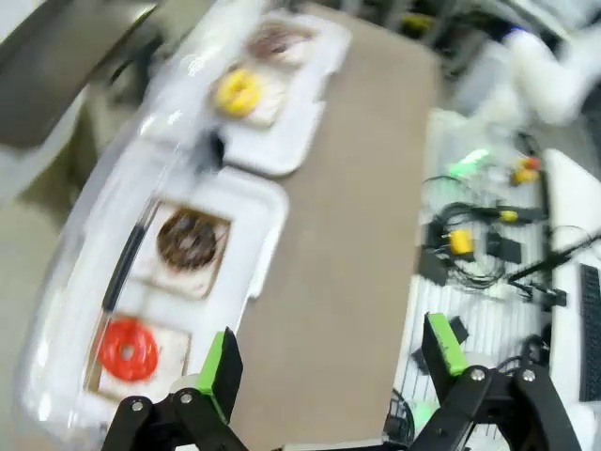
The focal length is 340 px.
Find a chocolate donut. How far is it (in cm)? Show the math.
Location: (186, 241)
Opposite edges: (166, 263), (207, 222)
Apparent span = sqrt((207 - 166)^2 + (263 - 222)^2) = 58 px
True span: about 8.9 cm
Depth = focal length * true span / apparent span = 340 * 8.9 / 58 = 52.2 cm
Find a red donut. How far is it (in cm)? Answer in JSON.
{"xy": [128, 354], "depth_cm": 41.1}
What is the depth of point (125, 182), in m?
0.352
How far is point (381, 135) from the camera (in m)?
0.674
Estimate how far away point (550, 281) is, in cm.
75.8
